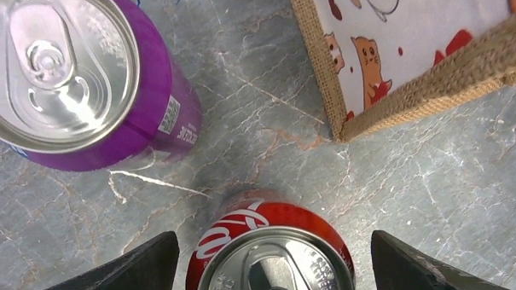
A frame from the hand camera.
The separation between the fingertips and the Coke can at <269, 281> measures 42 mm.
